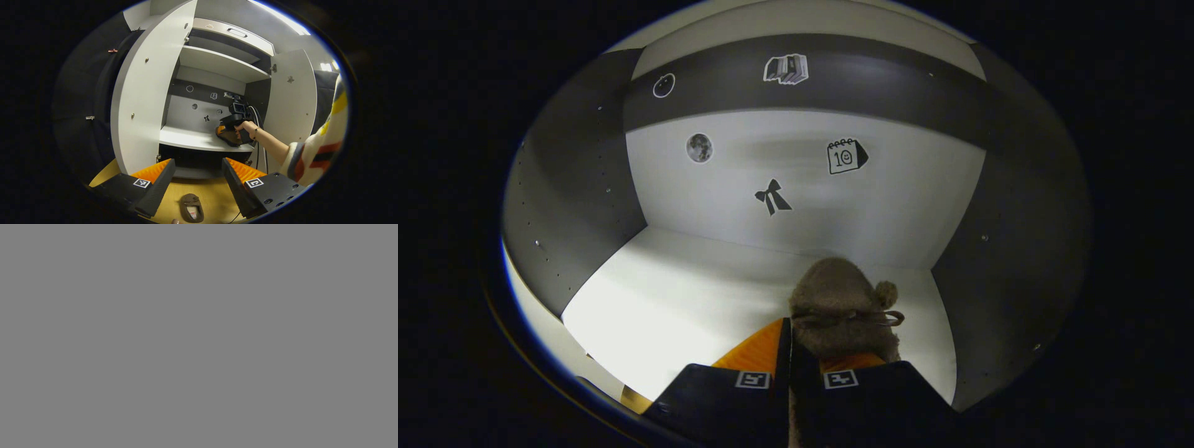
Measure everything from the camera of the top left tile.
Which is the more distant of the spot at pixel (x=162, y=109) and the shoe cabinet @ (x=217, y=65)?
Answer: The shoe cabinet @ (x=217, y=65).
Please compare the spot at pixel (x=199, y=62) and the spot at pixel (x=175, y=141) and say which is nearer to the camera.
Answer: The spot at pixel (x=175, y=141).
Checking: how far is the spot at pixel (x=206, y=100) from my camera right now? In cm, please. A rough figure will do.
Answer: Approx. 65 cm.
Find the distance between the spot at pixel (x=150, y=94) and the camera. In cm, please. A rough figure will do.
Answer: Approx. 19 cm.
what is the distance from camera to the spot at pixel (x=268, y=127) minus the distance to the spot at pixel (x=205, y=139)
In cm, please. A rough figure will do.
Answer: Approx. -11 cm.
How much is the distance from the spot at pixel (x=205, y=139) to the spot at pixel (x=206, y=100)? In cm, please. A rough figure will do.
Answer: Approx. 29 cm.
